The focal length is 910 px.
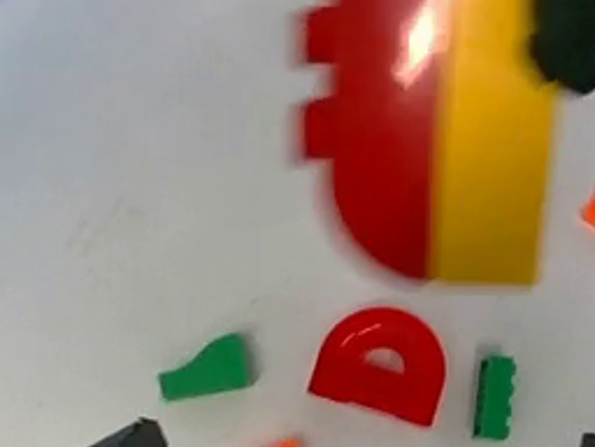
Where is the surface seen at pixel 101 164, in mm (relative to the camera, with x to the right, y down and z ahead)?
(-74, -22, 367)

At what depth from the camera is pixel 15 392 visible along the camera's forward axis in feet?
1.126

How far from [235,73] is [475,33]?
0.240 meters

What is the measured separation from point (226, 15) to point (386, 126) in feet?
0.819

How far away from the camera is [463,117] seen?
0.148 metres

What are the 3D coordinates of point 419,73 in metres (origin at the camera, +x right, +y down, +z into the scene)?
(0.020, -0.023, 0.146)

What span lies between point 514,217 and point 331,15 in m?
0.044

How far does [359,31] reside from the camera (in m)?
0.146

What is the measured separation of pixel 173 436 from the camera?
1.114 feet

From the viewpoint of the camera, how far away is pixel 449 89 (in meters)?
0.147

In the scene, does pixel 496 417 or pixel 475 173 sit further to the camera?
pixel 496 417

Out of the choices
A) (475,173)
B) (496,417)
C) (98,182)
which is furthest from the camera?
(98,182)

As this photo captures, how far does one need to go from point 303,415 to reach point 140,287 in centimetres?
7.9

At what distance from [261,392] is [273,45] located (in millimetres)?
140

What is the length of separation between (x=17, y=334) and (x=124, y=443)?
227mm

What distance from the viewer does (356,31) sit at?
0.146 metres

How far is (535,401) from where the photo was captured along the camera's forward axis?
34.5 cm

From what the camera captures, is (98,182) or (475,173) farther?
(98,182)

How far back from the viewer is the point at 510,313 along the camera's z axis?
1.162 feet

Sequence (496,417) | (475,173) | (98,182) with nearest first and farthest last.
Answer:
1. (475,173)
2. (496,417)
3. (98,182)

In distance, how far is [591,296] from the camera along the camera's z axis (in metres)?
0.356

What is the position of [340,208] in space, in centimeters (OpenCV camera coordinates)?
(0.7, -0.2, 15.2)

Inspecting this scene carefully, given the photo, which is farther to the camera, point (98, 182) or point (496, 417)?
point (98, 182)
